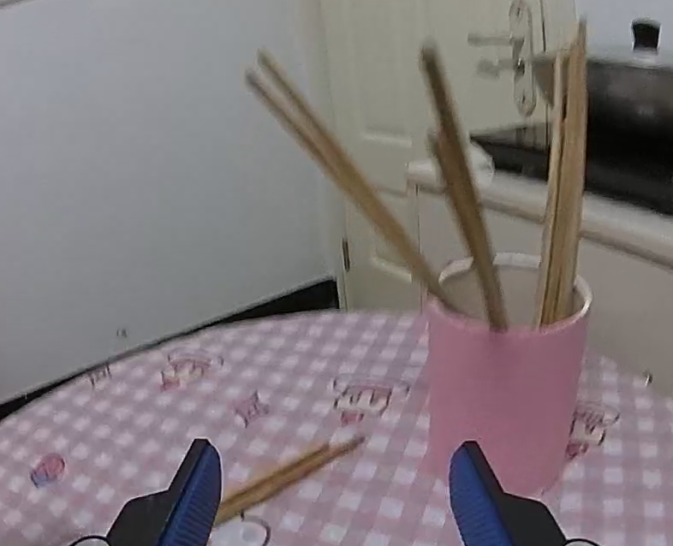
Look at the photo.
1. Report the depth value at the spot at pixel (6, 231).
Roughly 4.4 ft from the viewpoint.
2. How far does the camera sit from the spot at pixel (38, 246)?
About 4.6 ft.
3. Distance from camera to the spot at pixel (568, 495): does it exceed 0.5 ft? (Y/N)
Y.
4. From where this photo was taken, how far away is the spot at pixel (321, 264)?
I'd estimate 6.4 ft.
5. Please report the distance between the lens and the spot at pixel (70, 281).
Approximately 4.9 ft.
6. I'd like the distance from the camera to the spot at pixel (292, 18).
Maybe 5.2 ft.
7. need distance the spot at pixel (70, 281) to the spot at pixel (292, 18)
Roughly 3.6 ft.
8. What distance is the spot at pixel (64, 201) from the camera at?
I'd say 4.6 ft.
